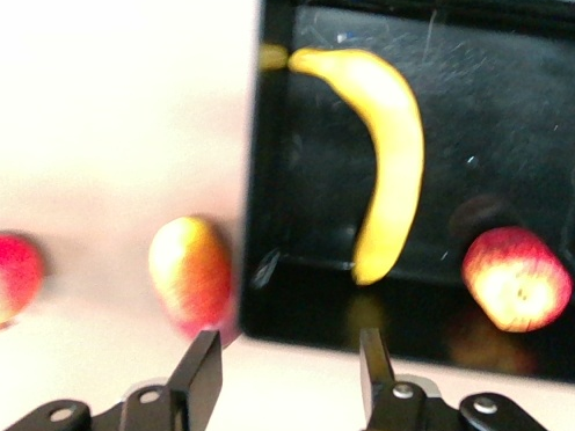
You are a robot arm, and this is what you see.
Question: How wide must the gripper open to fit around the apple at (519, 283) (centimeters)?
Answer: 6.6 cm.

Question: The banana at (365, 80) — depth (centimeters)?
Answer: 31.3 cm.

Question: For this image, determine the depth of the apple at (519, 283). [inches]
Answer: 12.7 in.

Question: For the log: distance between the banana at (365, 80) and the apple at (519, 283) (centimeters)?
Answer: 18.2 cm.

